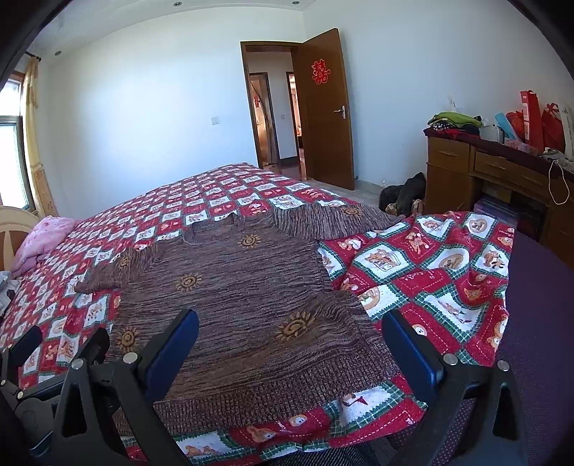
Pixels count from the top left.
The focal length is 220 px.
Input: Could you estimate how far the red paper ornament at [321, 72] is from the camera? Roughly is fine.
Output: Looks like 201 centimetres.
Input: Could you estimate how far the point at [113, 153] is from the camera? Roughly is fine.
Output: Looks like 167 centimetres.
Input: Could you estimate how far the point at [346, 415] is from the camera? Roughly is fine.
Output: Looks like 15 centimetres.
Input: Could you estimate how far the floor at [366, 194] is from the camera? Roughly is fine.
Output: Looks like 232 centimetres.
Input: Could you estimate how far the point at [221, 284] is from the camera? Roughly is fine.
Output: Looks like 37 centimetres.
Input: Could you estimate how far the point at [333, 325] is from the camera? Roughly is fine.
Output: Looks like 24 centimetres.
